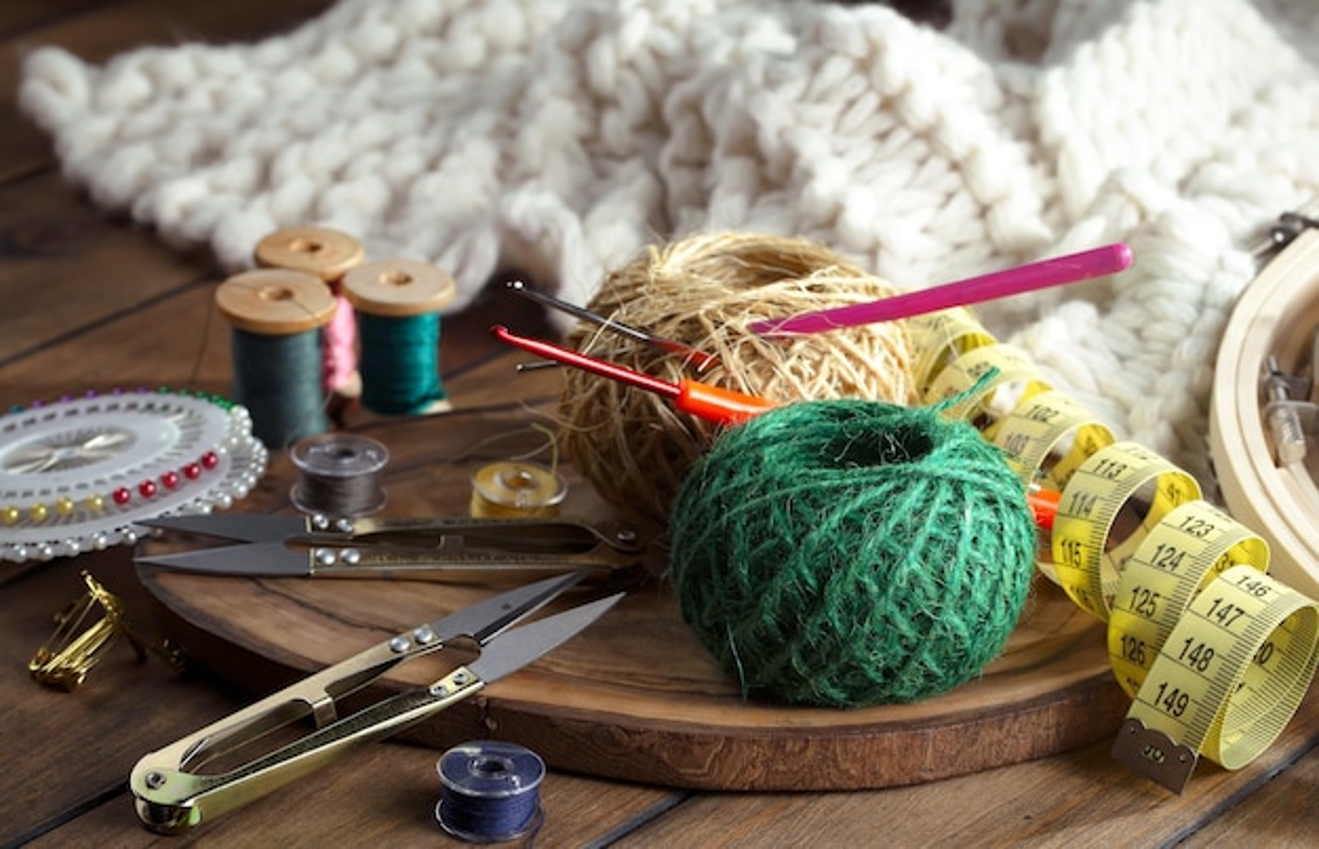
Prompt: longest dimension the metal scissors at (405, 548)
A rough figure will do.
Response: Around 11 cm

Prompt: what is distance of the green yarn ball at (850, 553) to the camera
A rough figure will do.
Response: Around 57 cm

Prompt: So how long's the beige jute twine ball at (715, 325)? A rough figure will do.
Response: Around 8 cm

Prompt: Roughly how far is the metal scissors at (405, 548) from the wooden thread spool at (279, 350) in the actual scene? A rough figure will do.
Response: Around 8 cm

